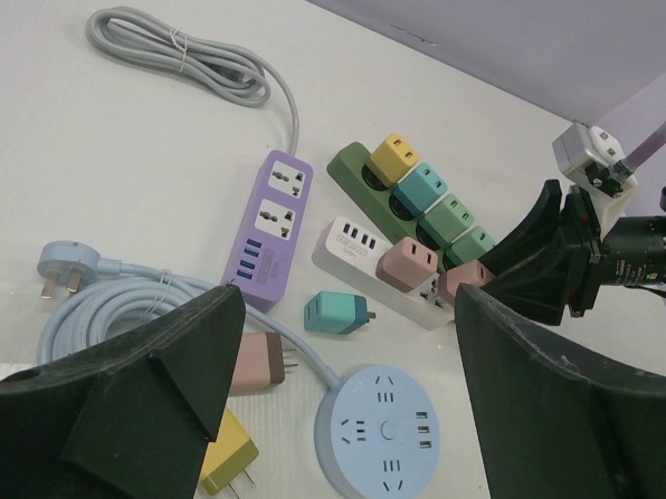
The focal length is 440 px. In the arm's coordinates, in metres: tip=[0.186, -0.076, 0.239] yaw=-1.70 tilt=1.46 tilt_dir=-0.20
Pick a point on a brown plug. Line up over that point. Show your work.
Brown plug: pixel (263, 361)
Going straight down, the gripper lands at: (201, 403)
Error right in the picture ≈ 0.035 m
Error up in the picture ≈ 0.031 m
Picture right, in the arm's axes = (cos(yaw), sin(yaw)) = (cos(-1.70), sin(-1.70)) = (-0.129, -0.992)
Picture up, in the arm's axes = (-sin(yaw), cos(yaw)) = (0.992, -0.129)
Move = error right · picture right + error up · picture up = 0.035 · (-0.129, -0.992) + 0.031 · (0.992, -0.129) = (0.026, -0.039) m
New position = tip + move = (0.186, -0.076) + (0.026, -0.039) = (0.212, -0.115) m
Distance to move = √(0.026² + (-0.039)²) = 0.047 m
Lined up before the move (within 0.02 m)? 0.047 ≥ 0.02, so no
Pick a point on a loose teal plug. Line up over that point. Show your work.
Loose teal plug: pixel (339, 312)
Going straight down, the gripper lands at: (201, 403)
Error right in the picture ≈ 0.093 m
Error up in the picture ≈ 0.080 m
Picture right, in the arm's axes = (cos(yaw), sin(yaw)) = (cos(-1.70), sin(-1.70)) = (-0.129, -0.992)
Picture up, in the arm's axes = (-sin(yaw), cos(yaw)) = (0.992, -0.129)
Move = error right · picture right + error up · picture up = 0.093 · (-0.129, -0.992) + 0.080 · (0.992, -0.129) = (0.067, -0.103) m
New position = tip + move = (0.186, -0.076) + (0.067, -0.103) = (0.253, -0.179) m
Distance to move = √(0.067² + (-0.103)²) = 0.123 m
Lined up before the move (within 0.02 m)? 0.123 ≥ 0.02, so no
